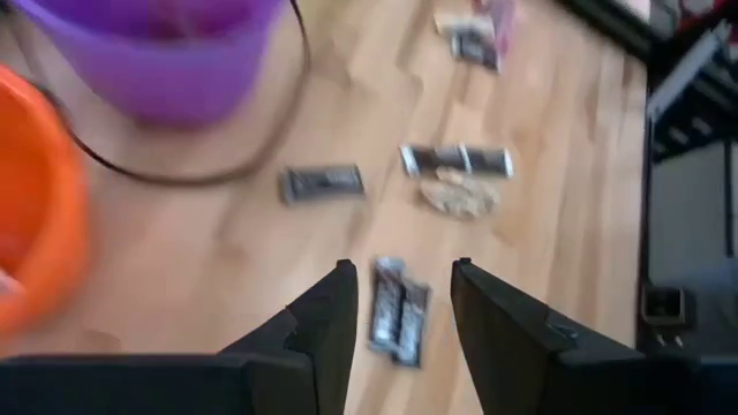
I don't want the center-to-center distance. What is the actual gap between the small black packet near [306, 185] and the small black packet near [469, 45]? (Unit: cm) 22 centimeters
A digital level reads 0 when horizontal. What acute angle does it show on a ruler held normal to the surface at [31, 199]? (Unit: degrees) 56°
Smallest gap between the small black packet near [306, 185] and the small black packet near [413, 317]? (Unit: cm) 9 centimeters
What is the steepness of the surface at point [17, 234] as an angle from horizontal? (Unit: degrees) 14°
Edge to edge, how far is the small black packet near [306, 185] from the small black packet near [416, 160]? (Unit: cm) 6 centimeters
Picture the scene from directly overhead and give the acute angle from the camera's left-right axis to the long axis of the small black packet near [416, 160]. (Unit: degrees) 8°
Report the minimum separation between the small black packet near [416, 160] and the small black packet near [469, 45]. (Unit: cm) 12 centimeters
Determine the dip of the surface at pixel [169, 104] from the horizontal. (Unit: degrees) 82°
